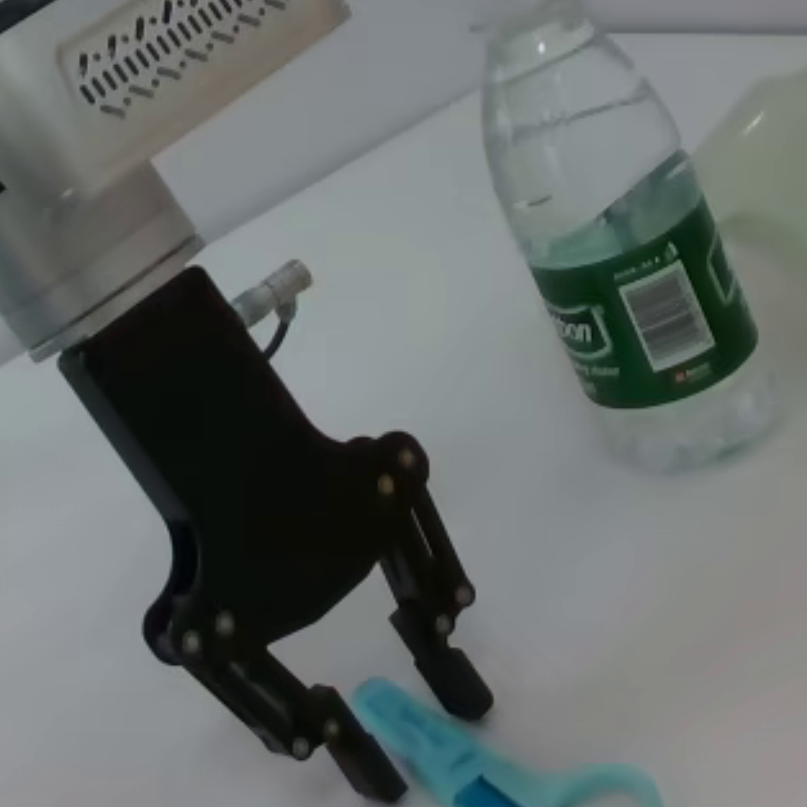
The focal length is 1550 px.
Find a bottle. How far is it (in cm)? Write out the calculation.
Location: (589, 163)
Edges: (518, 239), (692, 169)
Span in the image = √((692 − 518)² + (239 − 169)²) = 188 px
True span ≈ 5.7 cm
Depth = focal length × true span / span in the image = 1550 × 5.7 / 188 = 47.0 cm
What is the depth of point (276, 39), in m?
0.368
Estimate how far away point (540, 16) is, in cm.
46.9
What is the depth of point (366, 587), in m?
0.533
